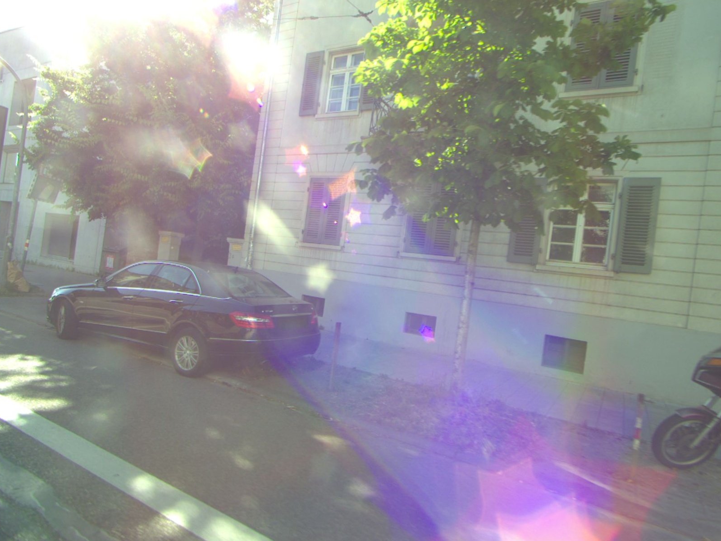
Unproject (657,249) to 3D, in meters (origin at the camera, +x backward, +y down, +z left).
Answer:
(-7.76, -0.36, -5.26)

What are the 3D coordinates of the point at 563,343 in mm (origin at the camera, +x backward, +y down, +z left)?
(-8581, 1378, -3985)

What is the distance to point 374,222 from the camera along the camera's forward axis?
425 inches

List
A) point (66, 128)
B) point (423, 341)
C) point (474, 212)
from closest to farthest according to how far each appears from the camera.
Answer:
point (474, 212) → point (423, 341) → point (66, 128)

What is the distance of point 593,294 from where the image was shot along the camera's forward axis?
8223mm

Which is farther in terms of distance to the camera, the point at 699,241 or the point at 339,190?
the point at 339,190

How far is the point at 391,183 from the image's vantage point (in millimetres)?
5596

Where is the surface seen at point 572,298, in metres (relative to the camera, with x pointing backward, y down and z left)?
(-8.39, 0.51, -4.05)

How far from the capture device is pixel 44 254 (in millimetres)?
22798

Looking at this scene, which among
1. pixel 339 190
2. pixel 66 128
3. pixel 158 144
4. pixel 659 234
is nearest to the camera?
pixel 659 234

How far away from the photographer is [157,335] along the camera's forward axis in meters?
6.23

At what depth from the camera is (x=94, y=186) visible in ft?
46.1

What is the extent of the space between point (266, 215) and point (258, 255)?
1114mm

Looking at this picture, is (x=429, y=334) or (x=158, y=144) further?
(x=158, y=144)

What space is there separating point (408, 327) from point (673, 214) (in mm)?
5524

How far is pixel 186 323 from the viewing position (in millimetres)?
5864

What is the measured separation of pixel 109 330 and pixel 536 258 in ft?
24.9

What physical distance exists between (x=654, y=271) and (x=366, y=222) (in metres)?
6.08

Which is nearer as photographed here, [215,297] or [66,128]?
[215,297]

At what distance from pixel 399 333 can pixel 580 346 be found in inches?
148

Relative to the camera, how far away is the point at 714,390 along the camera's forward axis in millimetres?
4108

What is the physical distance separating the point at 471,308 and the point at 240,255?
30.1ft

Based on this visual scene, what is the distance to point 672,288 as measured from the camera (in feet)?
24.9
